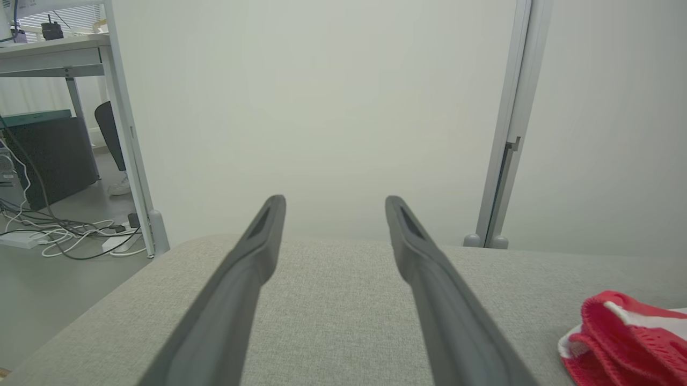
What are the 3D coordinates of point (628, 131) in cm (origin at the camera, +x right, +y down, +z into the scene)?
(65.9, -12.2, 58.8)

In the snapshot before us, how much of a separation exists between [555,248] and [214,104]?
1006mm

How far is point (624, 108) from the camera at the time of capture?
1.879ft

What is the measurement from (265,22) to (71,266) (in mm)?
1248

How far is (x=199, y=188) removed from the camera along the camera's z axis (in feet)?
2.665

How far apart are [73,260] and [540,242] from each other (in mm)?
1725

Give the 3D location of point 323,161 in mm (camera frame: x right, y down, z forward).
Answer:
(-56, -62, 721)

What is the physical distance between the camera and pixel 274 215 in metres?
0.090

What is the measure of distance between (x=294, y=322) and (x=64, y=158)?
6.664 feet

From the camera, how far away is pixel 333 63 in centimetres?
63.4

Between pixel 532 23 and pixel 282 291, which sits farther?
pixel 532 23

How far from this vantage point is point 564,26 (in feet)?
1.772

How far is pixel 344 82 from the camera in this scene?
0.644 m

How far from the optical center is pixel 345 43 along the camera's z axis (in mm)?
614

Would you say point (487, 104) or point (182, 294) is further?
point (487, 104)

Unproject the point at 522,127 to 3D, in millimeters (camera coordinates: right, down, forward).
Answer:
(423, -134, 623)

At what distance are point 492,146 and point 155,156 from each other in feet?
3.117

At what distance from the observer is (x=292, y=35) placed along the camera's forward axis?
24.61 inches

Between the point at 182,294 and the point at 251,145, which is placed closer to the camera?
the point at 182,294

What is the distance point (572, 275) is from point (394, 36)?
555mm

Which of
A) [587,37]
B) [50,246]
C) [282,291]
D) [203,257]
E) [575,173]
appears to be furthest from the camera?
[50,246]

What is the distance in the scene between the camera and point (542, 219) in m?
0.690

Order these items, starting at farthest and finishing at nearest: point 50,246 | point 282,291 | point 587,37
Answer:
point 50,246 > point 587,37 > point 282,291
